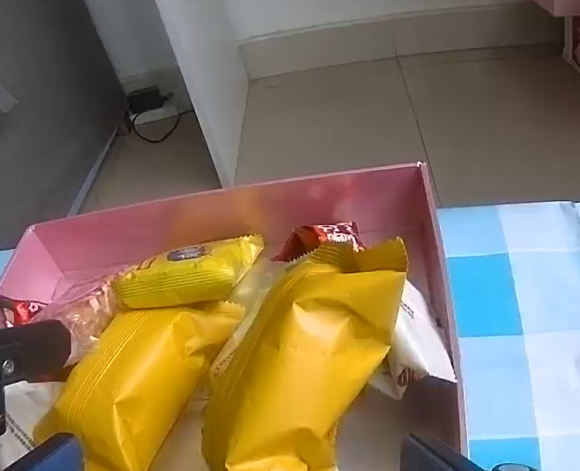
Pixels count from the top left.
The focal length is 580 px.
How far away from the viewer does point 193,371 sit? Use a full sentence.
From the lens, point 193,371 is about 26.1 centimeters away.
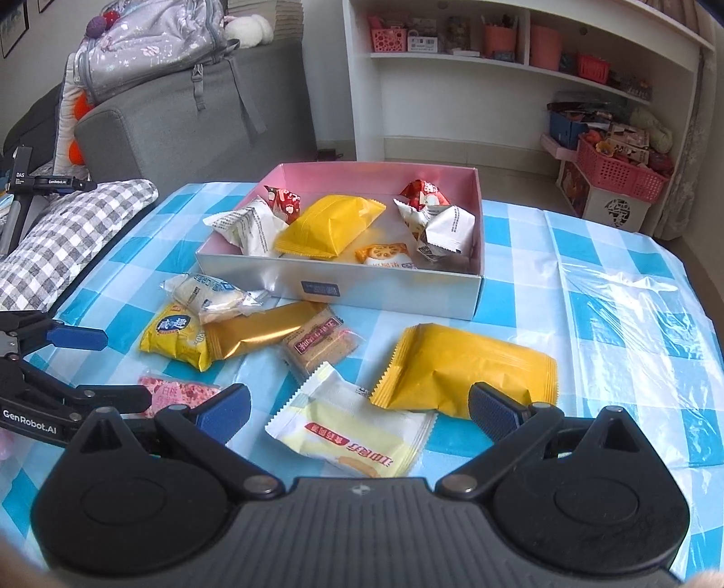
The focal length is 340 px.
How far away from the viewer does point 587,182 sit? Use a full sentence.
From the lens, point 587,182 is about 79.8 centimeters away.
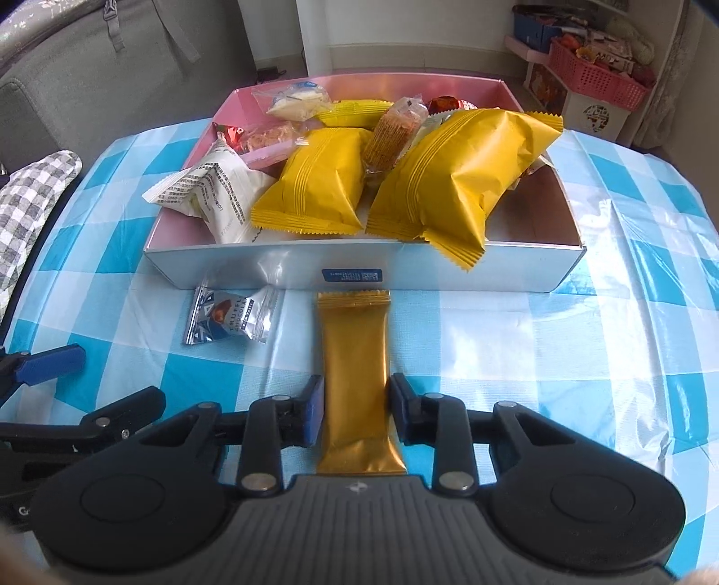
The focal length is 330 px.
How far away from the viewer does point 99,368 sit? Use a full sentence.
From the lens, point 99,368 is about 18.1 centimeters away.
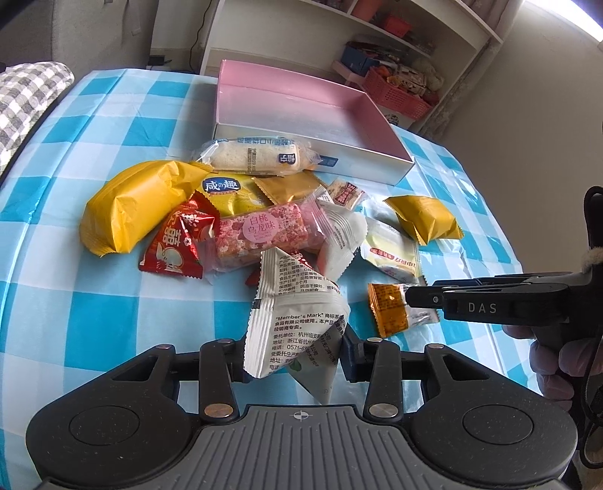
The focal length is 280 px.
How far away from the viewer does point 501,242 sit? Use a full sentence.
From the lens, point 501,242 is about 43.7 centimeters away.
